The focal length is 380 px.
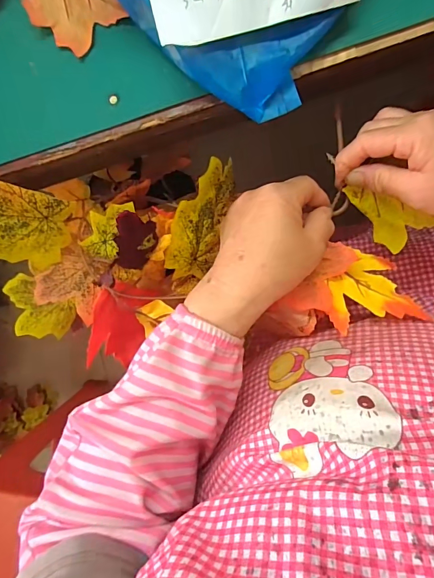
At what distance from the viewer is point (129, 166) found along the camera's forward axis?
424 millimetres

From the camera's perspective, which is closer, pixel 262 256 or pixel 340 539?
pixel 340 539

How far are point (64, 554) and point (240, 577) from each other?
5.08 inches

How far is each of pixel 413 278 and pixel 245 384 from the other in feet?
0.69

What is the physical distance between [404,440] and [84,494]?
0.663ft

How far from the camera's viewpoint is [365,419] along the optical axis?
0.22 m

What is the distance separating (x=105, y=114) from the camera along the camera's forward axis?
30.1cm

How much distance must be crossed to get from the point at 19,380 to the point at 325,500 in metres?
1.19

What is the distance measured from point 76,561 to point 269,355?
18.8 centimetres

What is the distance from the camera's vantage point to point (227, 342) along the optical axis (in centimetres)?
25.8

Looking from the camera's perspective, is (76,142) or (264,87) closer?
(264,87)

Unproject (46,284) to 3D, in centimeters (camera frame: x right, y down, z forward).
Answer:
(-15.3, -0.4, 34.8)

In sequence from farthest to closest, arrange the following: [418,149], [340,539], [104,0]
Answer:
[104,0]
[418,149]
[340,539]

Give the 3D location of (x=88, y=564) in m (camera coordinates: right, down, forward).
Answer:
(-0.074, 0.159, 0.224)

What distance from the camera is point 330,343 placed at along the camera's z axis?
0.970ft

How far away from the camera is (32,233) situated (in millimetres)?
333

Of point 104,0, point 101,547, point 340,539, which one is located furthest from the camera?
point 104,0

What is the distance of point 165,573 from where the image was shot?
162mm

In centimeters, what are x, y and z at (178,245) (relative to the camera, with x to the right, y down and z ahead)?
(-3.3, -3.8, 33.4)

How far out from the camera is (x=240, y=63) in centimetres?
26.2

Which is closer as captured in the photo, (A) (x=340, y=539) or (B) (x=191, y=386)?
(A) (x=340, y=539)

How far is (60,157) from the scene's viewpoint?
310 millimetres

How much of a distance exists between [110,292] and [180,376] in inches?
5.72
